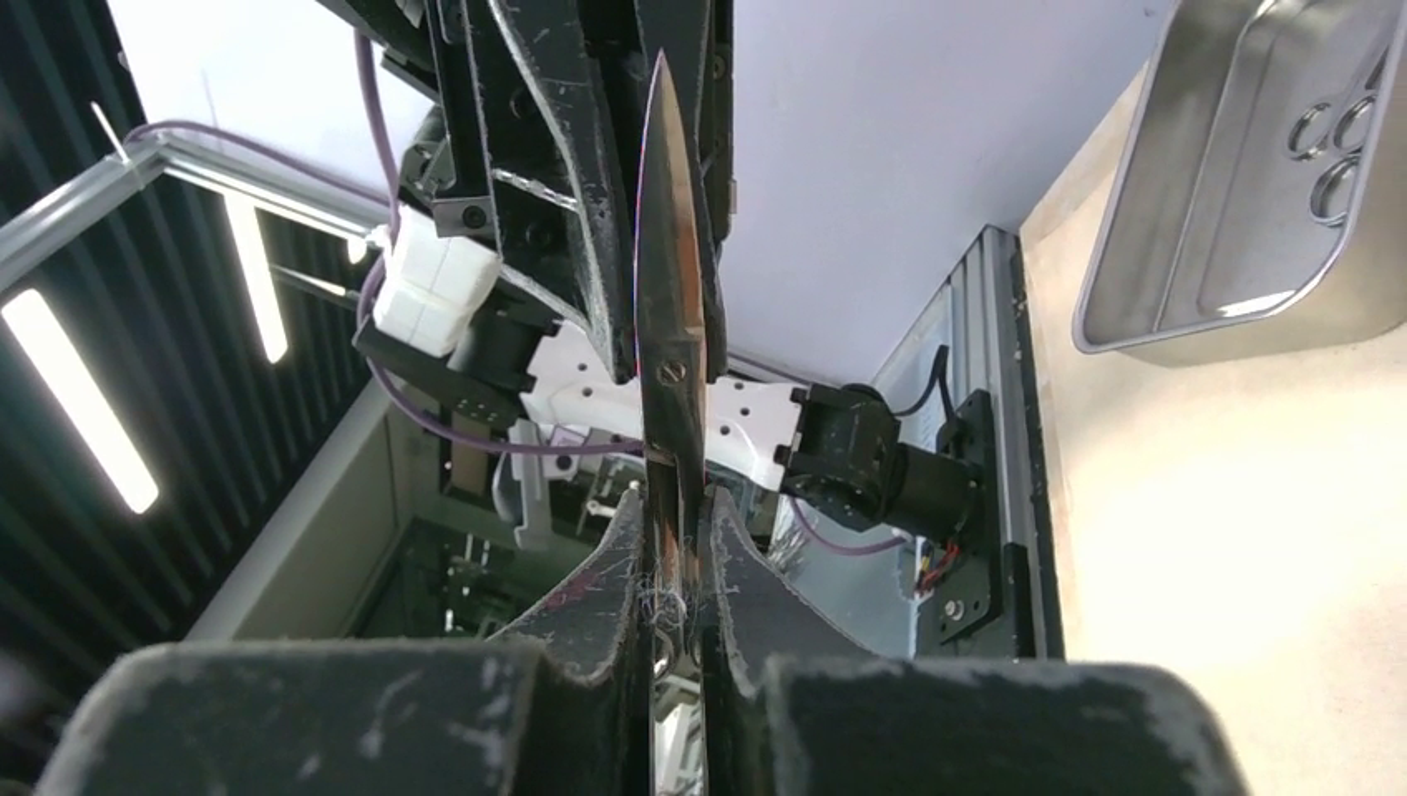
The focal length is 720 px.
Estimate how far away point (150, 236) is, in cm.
273.8
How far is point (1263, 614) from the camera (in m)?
0.274
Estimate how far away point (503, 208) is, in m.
0.174
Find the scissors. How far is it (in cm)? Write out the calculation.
Position in the image: (671, 347)
Edges: (638, 362), (704, 361)
Size in pixels = sqrt((704 - 638)^2 + (362 - 361)^2) = 66 px
Actual size: about 1.1 cm
Depth = focal length * actual size / size in pixels = 720 * 1.1 / 66 = 12.0 cm
